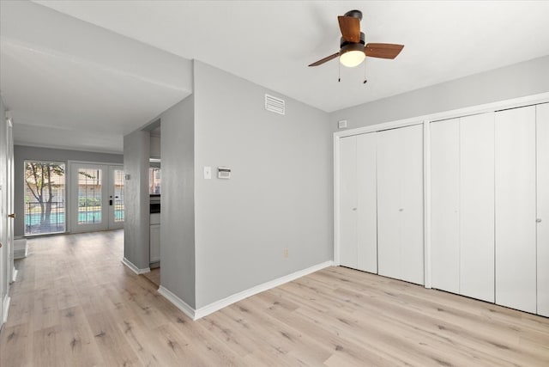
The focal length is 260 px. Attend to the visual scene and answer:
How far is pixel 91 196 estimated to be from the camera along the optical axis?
795 centimetres

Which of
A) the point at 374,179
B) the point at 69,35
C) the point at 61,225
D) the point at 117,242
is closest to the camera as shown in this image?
the point at 69,35

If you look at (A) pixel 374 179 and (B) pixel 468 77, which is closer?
(B) pixel 468 77

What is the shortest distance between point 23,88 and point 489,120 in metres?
4.89

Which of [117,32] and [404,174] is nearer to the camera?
[117,32]

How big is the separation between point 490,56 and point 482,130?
0.81 meters

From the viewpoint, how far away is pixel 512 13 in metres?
2.00

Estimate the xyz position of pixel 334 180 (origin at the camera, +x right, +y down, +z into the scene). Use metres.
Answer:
(1.03, -0.06, 4.34)

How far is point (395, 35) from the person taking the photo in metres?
2.28

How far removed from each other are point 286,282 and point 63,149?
7786 mm

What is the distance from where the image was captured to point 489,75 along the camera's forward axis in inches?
116

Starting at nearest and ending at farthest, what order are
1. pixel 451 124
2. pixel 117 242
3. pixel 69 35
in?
pixel 69 35
pixel 451 124
pixel 117 242

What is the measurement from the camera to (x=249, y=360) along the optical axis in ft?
6.50

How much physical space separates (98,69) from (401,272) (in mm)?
4239

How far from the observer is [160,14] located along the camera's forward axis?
6.57 ft

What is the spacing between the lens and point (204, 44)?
241 centimetres

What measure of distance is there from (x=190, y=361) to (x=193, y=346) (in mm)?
180

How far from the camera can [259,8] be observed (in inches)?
76.5

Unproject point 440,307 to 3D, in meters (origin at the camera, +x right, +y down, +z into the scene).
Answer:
(1.84, 1.37, 2.84)

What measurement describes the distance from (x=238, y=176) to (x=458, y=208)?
9.08 feet

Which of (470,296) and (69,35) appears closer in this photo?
(69,35)

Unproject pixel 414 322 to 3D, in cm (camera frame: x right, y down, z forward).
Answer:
(137, 136, 251)

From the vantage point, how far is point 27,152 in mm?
6930
